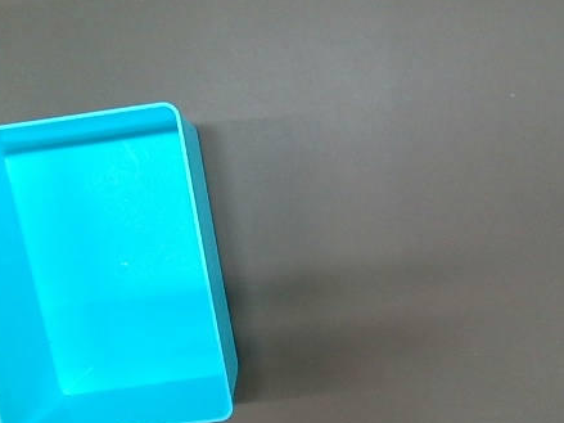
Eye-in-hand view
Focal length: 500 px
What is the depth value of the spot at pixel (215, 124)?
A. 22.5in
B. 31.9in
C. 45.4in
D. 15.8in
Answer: A
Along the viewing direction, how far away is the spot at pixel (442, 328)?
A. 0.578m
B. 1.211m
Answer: A
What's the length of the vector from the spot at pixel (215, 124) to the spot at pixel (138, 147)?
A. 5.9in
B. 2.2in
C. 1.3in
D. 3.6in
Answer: D
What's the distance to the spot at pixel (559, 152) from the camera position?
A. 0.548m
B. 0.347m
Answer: A
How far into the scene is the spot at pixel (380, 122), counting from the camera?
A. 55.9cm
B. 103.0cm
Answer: A
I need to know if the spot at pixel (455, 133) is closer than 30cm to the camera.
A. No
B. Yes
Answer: A
